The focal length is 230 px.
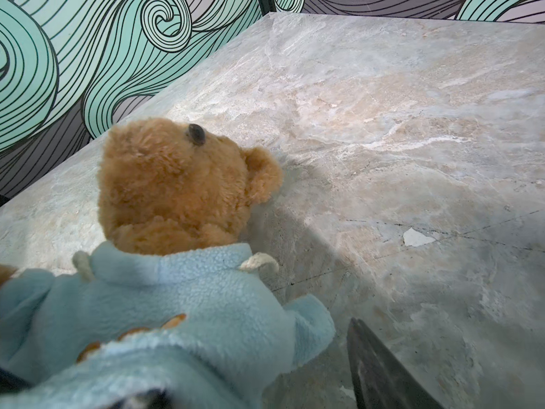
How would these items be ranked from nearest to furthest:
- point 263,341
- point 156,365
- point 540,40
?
point 156,365 → point 263,341 → point 540,40

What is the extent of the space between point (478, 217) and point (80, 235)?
1.455ft

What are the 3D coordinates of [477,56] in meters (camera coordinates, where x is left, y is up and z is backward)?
(-0.242, 0.164, -0.269)

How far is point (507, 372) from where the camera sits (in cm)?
12.8

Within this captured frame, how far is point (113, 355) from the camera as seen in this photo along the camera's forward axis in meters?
0.065

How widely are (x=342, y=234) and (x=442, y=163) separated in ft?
0.365

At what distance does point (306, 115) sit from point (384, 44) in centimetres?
17.0

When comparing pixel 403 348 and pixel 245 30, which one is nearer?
pixel 403 348

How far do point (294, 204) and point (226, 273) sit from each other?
13.7 centimetres

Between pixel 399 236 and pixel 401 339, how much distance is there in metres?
0.070

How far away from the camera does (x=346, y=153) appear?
250 mm

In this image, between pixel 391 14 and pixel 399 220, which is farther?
pixel 391 14

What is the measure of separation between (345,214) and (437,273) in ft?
0.256

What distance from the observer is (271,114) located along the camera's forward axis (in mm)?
332

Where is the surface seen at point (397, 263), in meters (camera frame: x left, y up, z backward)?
(-0.095, -0.042, -0.175)

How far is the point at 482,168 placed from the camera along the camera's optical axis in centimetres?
19.5

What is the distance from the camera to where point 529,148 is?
7.55 inches

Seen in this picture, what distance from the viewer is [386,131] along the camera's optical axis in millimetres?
249

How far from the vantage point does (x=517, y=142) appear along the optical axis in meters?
0.198

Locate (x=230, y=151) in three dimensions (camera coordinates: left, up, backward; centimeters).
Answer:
(3.4, 4.0, -18.6)

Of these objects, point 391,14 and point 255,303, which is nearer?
point 255,303

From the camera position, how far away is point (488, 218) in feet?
0.566

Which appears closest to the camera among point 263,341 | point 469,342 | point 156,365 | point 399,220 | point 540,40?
point 156,365
